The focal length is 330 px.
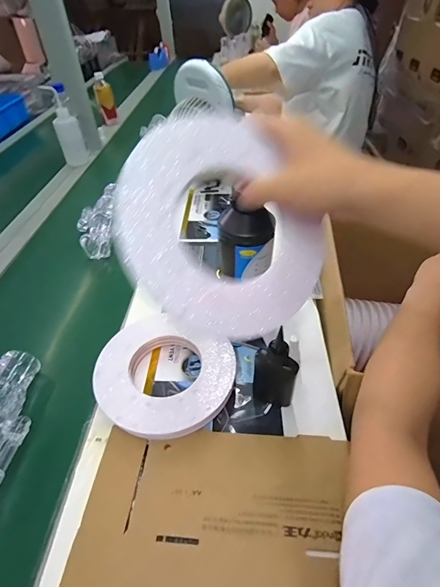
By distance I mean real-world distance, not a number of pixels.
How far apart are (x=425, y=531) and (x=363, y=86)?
129.3 cm

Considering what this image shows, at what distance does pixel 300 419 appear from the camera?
1.459ft

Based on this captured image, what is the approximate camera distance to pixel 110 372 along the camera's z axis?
1.481 feet

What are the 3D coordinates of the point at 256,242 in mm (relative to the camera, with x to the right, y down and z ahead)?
(53, -74, 477)

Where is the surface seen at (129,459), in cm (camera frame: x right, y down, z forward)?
(-11.2, 20.5, 40.9)

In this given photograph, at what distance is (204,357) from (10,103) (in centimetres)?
164.7

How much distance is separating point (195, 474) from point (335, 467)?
0.549ft

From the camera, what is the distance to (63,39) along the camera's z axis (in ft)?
3.18

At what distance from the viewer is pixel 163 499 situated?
371 millimetres

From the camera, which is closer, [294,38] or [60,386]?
[60,386]

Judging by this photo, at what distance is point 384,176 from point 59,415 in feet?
1.78

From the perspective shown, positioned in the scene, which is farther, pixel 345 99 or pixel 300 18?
pixel 300 18

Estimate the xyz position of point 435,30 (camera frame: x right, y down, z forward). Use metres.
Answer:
(1.222, -1.489, 1.872)

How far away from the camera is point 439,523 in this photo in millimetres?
240

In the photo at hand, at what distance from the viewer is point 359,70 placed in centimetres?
109.6

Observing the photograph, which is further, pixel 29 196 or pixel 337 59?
pixel 29 196

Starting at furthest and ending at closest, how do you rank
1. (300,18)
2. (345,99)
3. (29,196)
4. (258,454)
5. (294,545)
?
(300,18)
(29,196)
(345,99)
(258,454)
(294,545)

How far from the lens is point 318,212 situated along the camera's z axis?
303 mm

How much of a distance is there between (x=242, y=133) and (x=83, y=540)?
2.686ft

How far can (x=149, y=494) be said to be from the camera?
37.5cm

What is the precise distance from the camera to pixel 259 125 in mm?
303

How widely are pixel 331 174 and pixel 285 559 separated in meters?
0.37

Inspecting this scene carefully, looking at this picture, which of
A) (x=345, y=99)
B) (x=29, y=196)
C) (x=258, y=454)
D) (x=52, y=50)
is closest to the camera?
(x=258, y=454)
